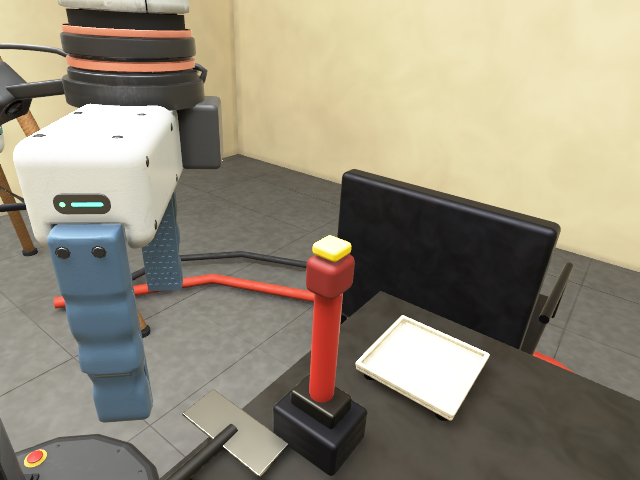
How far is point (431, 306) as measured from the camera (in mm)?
1043

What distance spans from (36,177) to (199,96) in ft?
0.341

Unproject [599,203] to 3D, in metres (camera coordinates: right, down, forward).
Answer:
(1.639, -0.214, 2.534)

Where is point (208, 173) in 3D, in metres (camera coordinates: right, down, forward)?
(-0.952, -0.568, 3.691)

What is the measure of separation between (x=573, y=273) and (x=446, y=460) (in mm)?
2374

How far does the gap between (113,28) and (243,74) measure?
13.003 feet

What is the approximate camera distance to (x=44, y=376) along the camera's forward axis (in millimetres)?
1593

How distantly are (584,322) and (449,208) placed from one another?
1.570 metres

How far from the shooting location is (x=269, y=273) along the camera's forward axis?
2.309 meters

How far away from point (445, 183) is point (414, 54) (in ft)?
2.939

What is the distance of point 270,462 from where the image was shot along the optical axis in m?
0.473

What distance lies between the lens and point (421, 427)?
536 millimetres

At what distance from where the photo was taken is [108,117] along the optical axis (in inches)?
7.16

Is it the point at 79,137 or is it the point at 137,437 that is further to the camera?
the point at 137,437

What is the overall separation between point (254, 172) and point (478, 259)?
305.6 centimetres

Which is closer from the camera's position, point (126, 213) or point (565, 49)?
point (126, 213)

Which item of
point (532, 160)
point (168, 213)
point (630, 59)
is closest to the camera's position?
point (168, 213)

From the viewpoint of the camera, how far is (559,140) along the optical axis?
100.33 inches

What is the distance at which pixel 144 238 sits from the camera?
6.58 inches

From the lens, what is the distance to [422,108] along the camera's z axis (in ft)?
9.781

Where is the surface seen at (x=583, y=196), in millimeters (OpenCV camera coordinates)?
(1569, -259, 2572)

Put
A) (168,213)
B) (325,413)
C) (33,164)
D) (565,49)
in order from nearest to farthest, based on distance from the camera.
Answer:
(33,164) → (168,213) → (325,413) → (565,49)
